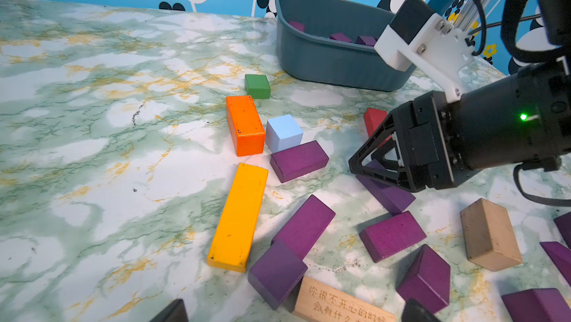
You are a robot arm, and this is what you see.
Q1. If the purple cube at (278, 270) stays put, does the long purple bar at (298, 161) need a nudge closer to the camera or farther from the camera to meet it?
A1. closer

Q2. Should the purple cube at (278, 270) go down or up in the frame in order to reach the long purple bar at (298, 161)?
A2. up

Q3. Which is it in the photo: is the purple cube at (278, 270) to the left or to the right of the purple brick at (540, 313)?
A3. left

